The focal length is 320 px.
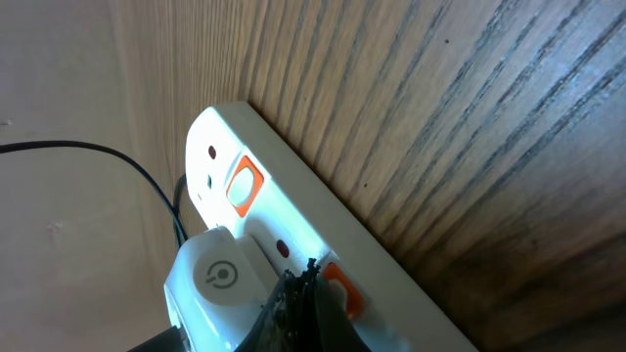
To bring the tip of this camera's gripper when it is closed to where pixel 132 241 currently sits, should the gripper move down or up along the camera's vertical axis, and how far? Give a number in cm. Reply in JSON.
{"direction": "down", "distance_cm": 8.9}

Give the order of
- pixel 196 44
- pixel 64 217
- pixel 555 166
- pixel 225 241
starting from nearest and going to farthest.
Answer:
pixel 555 166 → pixel 225 241 → pixel 196 44 → pixel 64 217

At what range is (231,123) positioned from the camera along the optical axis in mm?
136

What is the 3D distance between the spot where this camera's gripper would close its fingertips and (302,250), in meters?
0.016

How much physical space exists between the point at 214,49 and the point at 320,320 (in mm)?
151

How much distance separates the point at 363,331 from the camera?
0.094 meters

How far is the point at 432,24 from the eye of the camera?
7.6 centimetres

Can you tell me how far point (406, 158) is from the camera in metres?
0.093

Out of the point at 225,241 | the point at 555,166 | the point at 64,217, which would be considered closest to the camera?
the point at 555,166

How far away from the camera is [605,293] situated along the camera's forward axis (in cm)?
6.4

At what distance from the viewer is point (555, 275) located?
0.070 m

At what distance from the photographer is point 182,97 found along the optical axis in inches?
8.83

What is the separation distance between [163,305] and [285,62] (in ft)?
2.185

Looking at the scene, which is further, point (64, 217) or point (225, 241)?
point (64, 217)

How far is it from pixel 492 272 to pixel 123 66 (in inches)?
15.30

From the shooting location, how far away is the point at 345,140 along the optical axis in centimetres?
11.0

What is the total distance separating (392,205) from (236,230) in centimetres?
6.9

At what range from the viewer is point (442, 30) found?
2.95 inches

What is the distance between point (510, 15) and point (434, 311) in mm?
80

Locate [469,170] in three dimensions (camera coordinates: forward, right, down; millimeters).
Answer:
(79, 40, -1)

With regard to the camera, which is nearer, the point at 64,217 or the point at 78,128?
the point at 78,128

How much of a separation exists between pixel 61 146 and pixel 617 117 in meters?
0.483

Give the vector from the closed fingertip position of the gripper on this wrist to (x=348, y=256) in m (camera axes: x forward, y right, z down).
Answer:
(0.006, 0.012, -0.009)

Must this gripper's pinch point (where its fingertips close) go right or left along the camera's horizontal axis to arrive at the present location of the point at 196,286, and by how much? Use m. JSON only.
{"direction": "left", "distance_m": 0.035}

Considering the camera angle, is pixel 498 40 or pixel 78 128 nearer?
pixel 498 40

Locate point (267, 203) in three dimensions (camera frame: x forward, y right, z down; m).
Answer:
(0.119, -0.016, 0.011)

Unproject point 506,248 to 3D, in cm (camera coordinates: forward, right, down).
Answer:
(7.7, 4.8, 1.8)
